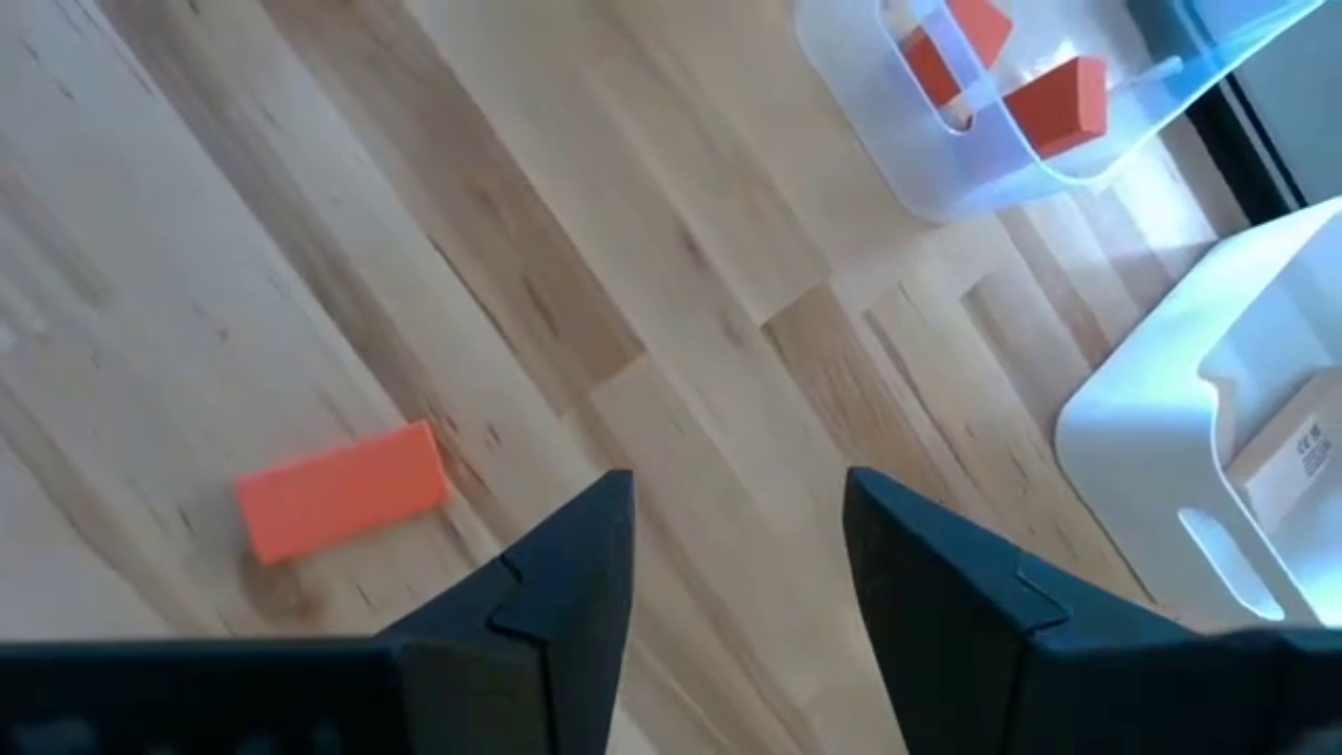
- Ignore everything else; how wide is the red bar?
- 1.2 inches
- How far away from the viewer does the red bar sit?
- I'd say 8.8 inches.
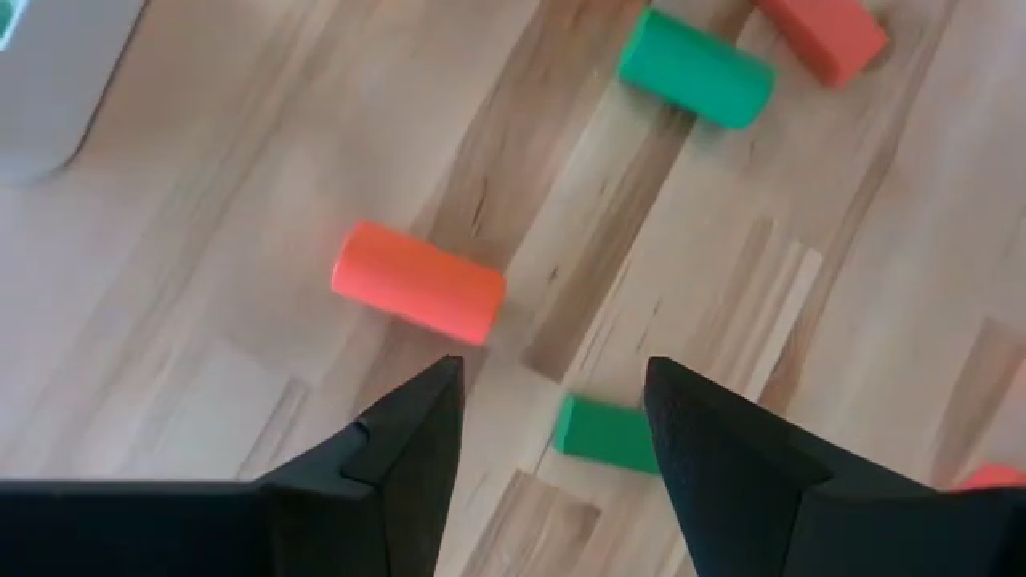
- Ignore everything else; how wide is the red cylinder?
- 1.2 inches
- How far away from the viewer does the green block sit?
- I'd say 8.5 inches.
